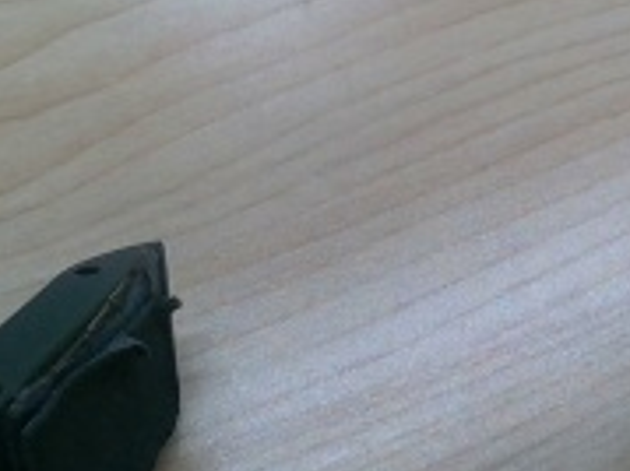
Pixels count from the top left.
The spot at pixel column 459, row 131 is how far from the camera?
5.0 inches
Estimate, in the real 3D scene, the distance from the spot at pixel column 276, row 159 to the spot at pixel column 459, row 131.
1.2 inches
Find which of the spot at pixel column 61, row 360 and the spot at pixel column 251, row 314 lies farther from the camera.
the spot at pixel column 251, row 314
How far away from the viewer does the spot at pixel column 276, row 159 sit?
4.9 inches
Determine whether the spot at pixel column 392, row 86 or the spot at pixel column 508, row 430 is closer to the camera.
the spot at pixel column 508, row 430
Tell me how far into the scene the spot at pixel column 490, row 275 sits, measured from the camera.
4.5 inches
